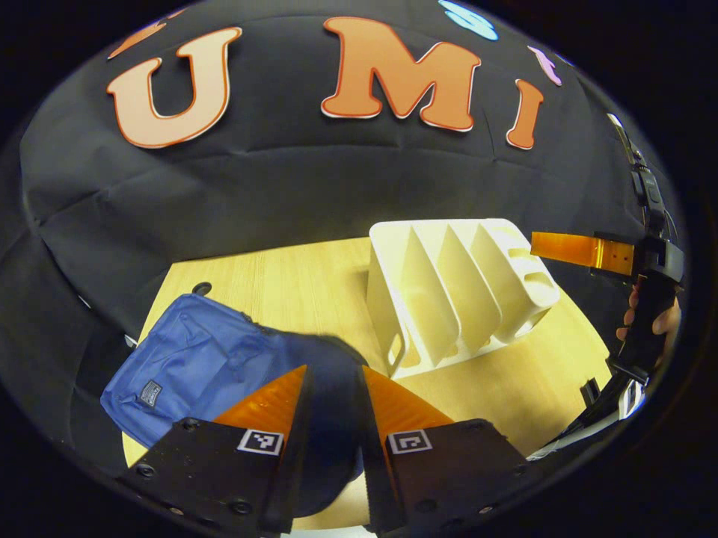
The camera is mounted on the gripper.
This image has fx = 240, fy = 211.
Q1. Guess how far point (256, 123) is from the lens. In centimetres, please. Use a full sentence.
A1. The z-distance from the camera to point (256, 123) is 35.9 centimetres.

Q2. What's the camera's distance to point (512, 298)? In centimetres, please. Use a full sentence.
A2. The estimated depth of point (512, 298) from the camera is 41.0 centimetres.

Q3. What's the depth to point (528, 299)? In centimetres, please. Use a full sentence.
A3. The depth of point (528, 299) is 36.6 centimetres.

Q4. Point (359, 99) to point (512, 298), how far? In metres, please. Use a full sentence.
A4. The segment joining point (359, 99) and point (512, 298) has a length of 0.537 metres.

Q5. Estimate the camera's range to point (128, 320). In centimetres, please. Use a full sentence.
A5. From the lens, point (128, 320) is about 63.4 centimetres away.

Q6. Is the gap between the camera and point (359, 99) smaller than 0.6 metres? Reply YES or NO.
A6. YES

